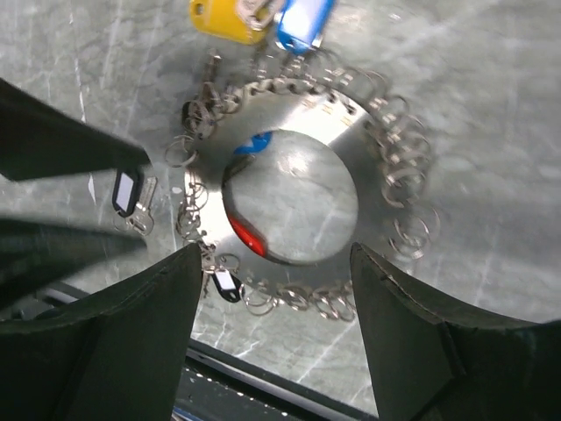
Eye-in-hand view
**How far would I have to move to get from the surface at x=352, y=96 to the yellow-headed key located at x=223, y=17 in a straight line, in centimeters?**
~8.3 cm

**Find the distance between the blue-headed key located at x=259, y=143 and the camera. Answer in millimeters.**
Roughly 207 mm from the viewpoint.

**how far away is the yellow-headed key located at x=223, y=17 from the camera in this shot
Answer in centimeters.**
I'd say 18.7 cm.

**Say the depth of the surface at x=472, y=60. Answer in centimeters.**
Roughly 15.3 cm.

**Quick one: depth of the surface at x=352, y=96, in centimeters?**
I'd say 17.8 cm.

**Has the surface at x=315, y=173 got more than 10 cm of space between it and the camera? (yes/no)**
yes

